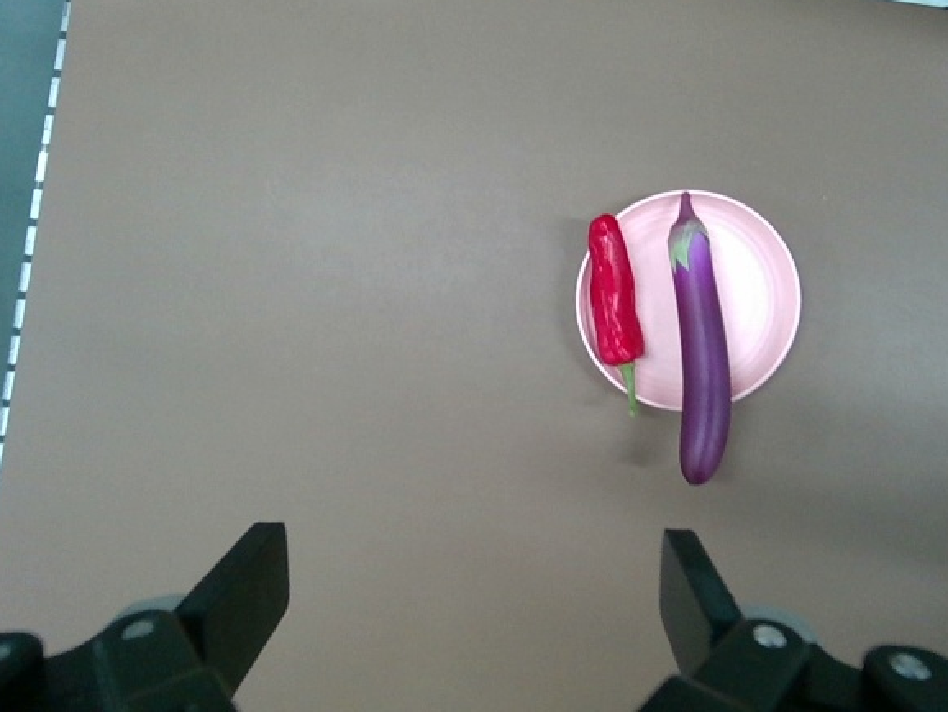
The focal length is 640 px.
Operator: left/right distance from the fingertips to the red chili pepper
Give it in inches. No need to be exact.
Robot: 4 inches right.
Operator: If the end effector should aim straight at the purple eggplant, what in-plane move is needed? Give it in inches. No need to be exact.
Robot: 7 inches right, 0 inches up.
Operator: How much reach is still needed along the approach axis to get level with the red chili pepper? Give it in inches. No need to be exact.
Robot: Around 16 inches.
